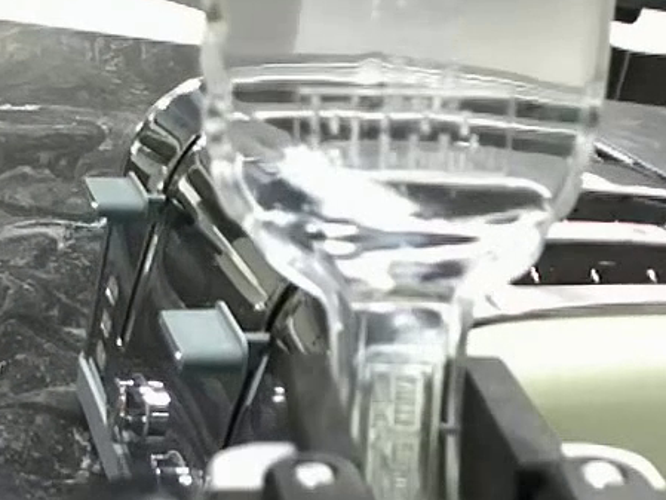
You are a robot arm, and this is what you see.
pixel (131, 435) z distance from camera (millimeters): 455
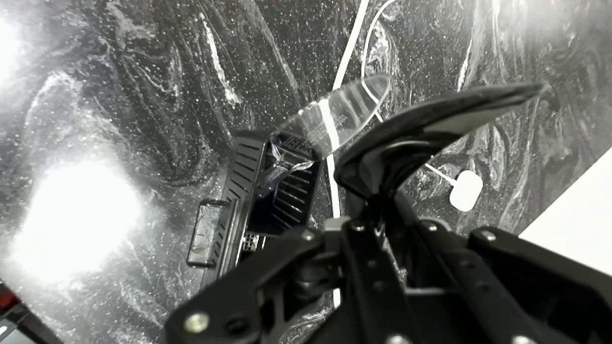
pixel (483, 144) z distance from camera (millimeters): 589
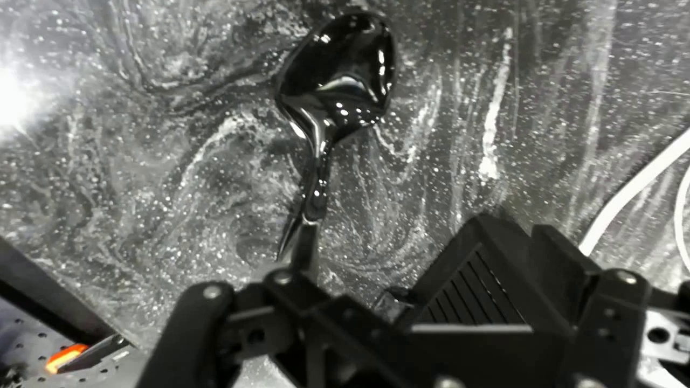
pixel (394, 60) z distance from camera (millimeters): 209
